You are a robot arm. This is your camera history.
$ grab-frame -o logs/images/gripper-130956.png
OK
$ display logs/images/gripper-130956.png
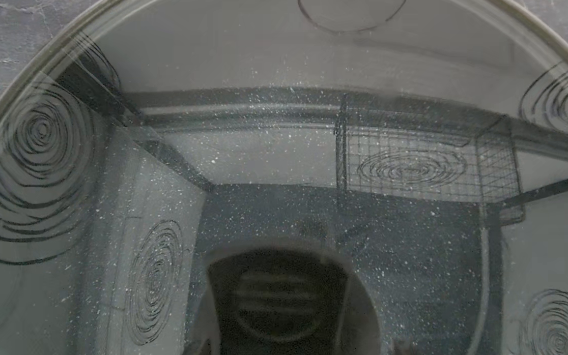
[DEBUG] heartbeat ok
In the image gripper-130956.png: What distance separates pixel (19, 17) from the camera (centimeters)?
26.3
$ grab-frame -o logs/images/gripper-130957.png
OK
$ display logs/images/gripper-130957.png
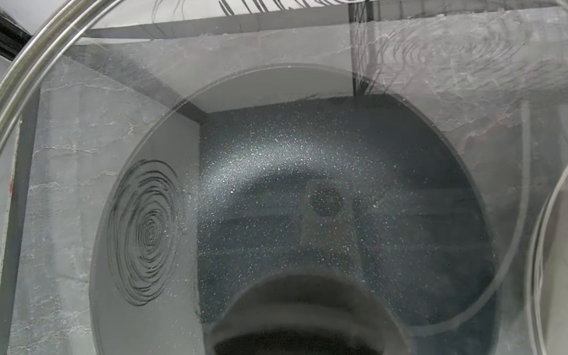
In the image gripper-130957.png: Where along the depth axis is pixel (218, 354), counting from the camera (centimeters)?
7.7
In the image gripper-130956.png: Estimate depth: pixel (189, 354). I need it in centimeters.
8.1
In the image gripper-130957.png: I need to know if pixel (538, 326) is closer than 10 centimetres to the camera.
Nope
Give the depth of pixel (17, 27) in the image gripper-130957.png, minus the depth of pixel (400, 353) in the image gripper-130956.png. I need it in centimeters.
34.4
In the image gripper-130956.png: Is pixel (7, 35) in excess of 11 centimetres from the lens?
Yep
